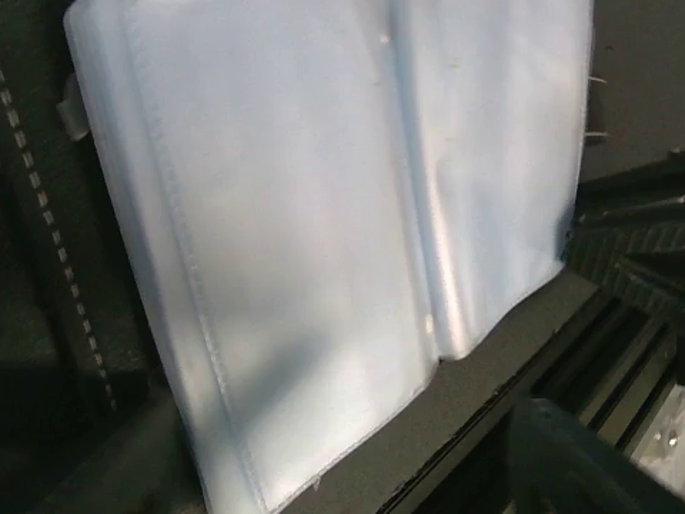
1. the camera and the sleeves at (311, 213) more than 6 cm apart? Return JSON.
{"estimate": true}
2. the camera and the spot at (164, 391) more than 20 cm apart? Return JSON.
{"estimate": false}
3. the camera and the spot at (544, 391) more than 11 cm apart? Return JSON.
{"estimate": true}
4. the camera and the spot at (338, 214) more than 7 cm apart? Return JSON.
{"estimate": true}
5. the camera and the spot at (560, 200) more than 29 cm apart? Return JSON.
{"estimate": false}
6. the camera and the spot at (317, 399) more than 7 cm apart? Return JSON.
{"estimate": true}
